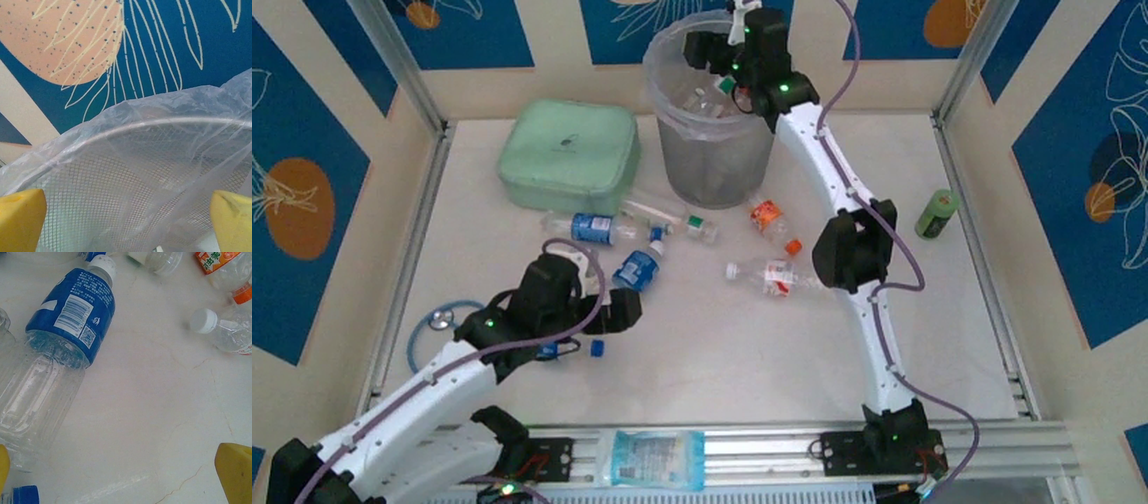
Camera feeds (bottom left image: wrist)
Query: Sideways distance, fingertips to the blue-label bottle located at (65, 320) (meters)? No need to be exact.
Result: Left: 0.03 meters
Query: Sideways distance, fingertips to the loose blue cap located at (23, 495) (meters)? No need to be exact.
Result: Left: 0.06 meters
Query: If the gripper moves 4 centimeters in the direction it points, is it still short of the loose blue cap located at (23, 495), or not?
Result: Nope
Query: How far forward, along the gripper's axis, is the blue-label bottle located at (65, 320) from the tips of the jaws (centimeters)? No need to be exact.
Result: Approx. 9 centimeters
